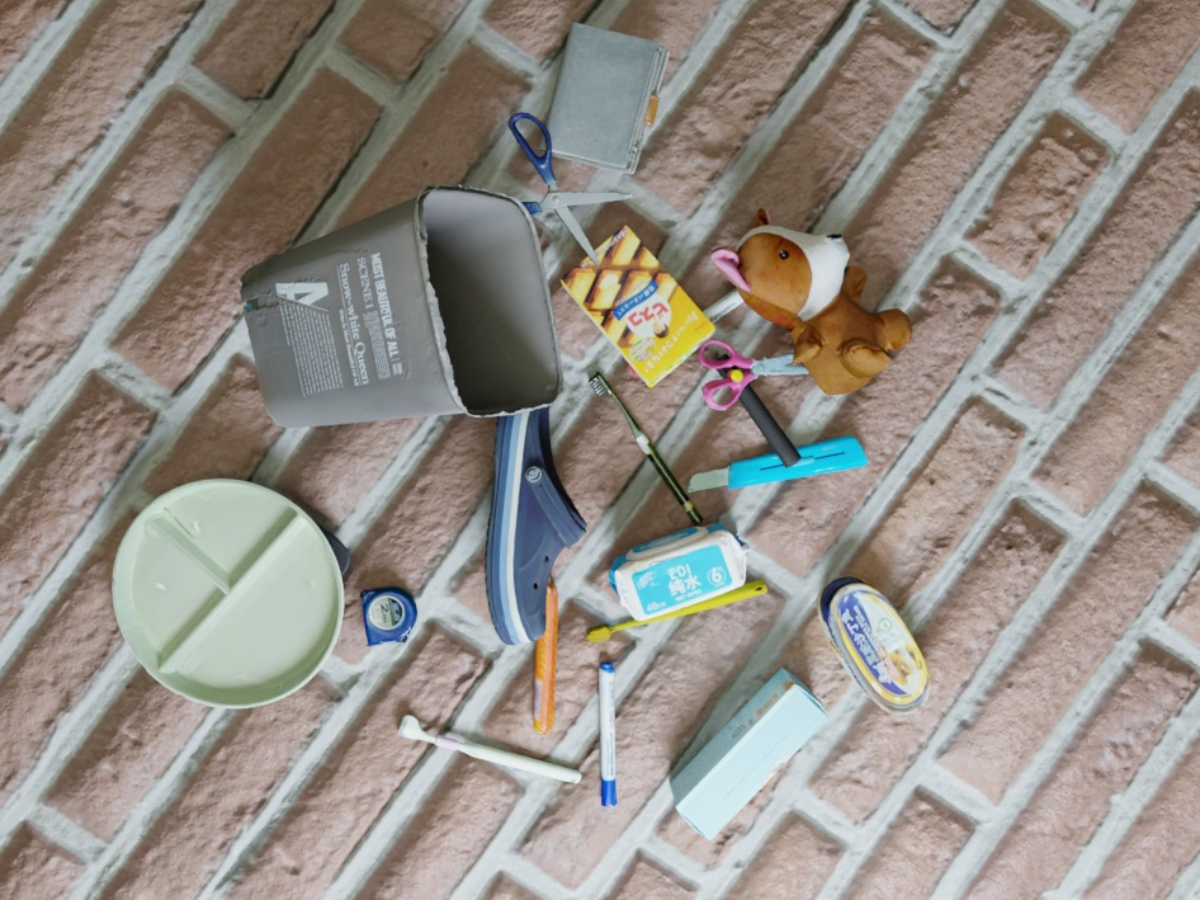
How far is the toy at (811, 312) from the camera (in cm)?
113.2
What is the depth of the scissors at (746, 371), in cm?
116.3
